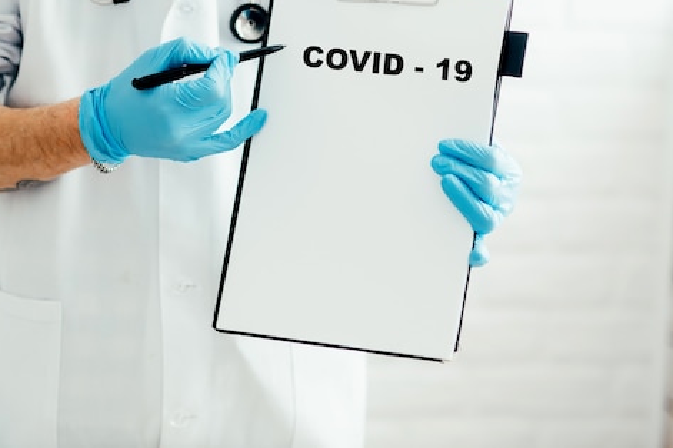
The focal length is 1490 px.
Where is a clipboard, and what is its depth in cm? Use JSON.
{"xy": [365, 160], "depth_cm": 130.1}
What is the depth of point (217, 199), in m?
1.433
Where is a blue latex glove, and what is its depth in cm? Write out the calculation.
Pixel: (166, 109)
Edges: (80, 127), (265, 112)
Size in pixels = sqrt((265 - 80)^2 + (127 - 112)^2) = 186 px
True size: about 16.2 cm
Depth = focal length * true size / size in pixels = 1490 * 16.2 / 186 = 129.8 cm
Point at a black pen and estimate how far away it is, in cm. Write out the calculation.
Pixel: (196, 69)
Edges: (133, 84), (283, 46)
Size in pixels = sqrt((283 - 133)^2 + (84 - 46)^2) = 155 px
True size: about 13.3 cm
Depth = focal length * true size / size in pixels = 1490 * 13.3 / 155 = 127.9 cm
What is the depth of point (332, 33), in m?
1.300
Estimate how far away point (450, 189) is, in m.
1.273
